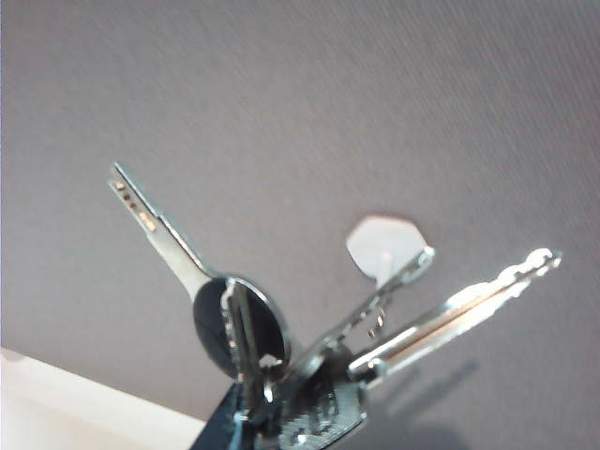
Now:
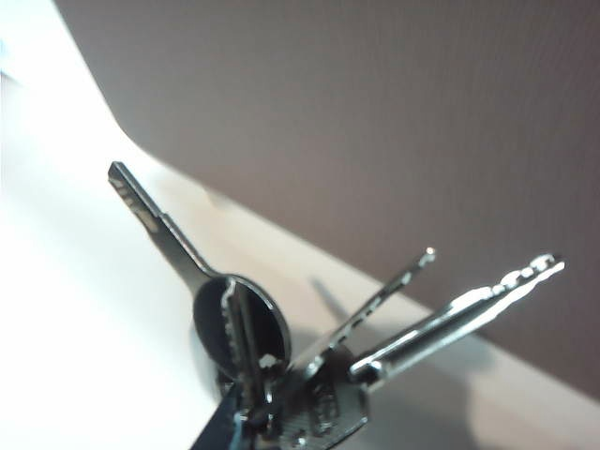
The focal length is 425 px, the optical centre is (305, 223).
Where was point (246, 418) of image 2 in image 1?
on the gripper
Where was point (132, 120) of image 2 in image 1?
out of view
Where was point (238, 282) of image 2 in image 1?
on the gripper
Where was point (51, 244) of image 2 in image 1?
out of view
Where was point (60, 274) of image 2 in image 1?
out of view
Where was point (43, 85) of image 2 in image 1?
out of view
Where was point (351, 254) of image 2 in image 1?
[134, 387]
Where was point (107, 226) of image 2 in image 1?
out of view
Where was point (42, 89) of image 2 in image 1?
out of view
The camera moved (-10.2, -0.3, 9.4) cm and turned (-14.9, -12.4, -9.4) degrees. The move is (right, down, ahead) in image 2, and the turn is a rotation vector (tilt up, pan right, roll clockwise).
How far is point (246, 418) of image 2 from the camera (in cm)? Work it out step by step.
In image 1: it moves with the camera, so can't triangulate
Depth by eye ≈ 8.3 cm
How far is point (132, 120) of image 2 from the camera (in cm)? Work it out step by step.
In image 1: out of view, so can't triangulate
Depth by eye ≈ 34.0 cm
